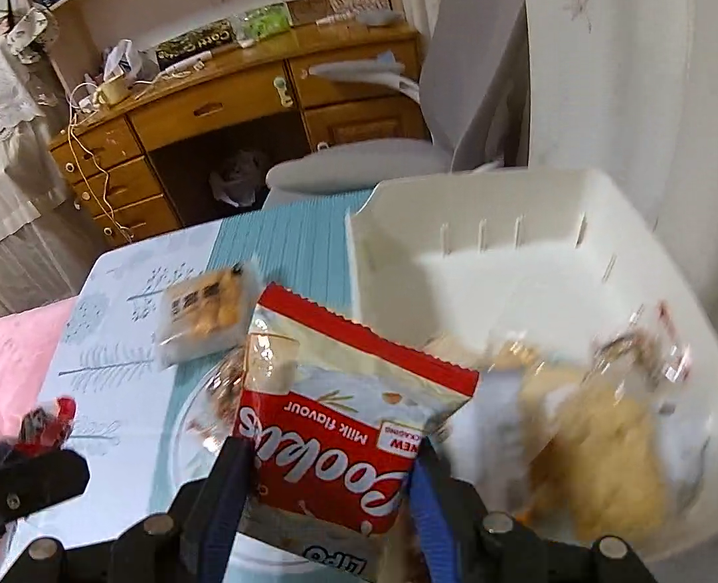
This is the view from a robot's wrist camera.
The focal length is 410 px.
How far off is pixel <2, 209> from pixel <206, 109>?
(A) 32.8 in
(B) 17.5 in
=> A
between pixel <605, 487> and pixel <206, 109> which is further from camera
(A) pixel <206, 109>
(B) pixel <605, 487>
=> A
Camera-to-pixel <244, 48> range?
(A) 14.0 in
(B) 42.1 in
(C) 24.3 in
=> B
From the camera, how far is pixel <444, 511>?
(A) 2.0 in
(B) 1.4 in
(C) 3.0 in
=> C
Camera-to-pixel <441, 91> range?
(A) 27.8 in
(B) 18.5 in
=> A
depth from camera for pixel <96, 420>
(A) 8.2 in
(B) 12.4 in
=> B
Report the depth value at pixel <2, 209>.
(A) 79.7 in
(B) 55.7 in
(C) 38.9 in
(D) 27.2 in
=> C
